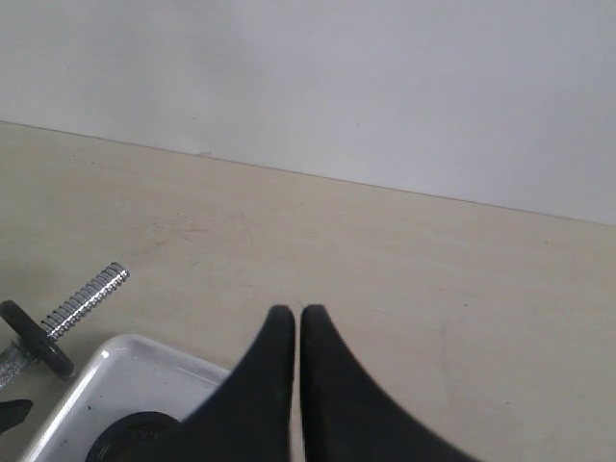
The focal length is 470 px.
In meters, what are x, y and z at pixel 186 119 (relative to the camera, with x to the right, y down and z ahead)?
(-0.168, -0.125, 0.663)

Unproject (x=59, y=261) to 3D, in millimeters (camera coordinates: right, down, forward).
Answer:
(-289, 60, 558)

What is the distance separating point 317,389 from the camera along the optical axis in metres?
0.080

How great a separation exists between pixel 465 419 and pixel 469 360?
6.4 cm

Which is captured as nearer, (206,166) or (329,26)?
(329,26)

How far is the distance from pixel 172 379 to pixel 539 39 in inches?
19.92

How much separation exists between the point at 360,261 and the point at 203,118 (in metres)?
0.290

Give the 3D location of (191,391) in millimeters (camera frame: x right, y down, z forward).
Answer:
(-111, 175, 460)

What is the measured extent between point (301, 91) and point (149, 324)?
12.86 inches

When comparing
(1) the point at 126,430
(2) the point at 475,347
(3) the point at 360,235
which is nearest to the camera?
(1) the point at 126,430

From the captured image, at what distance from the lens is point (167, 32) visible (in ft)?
1.871

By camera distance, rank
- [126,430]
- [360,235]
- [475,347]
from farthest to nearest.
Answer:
[360,235] → [475,347] → [126,430]

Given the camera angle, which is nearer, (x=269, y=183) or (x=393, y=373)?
(x=393, y=373)

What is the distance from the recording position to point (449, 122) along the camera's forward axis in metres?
0.588

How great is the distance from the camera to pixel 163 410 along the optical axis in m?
0.446

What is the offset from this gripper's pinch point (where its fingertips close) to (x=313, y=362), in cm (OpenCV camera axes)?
(0.2, -0.4, -3.2)

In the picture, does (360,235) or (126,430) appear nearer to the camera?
(126,430)

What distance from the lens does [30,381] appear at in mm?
458

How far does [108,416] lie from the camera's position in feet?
1.439

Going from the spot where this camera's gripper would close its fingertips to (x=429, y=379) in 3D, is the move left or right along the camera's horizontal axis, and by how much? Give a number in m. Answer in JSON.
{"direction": "right", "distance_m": 0.126}

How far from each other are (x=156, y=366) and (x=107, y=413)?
5.8 cm

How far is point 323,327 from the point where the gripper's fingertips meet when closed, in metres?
0.019

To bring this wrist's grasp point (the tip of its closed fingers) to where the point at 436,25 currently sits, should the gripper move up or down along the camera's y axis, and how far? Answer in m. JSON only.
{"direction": "up", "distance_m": 0.227}

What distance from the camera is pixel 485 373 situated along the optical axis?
0.495m

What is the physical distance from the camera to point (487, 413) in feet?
1.531

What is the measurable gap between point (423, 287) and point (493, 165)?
191mm

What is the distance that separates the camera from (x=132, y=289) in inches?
21.18
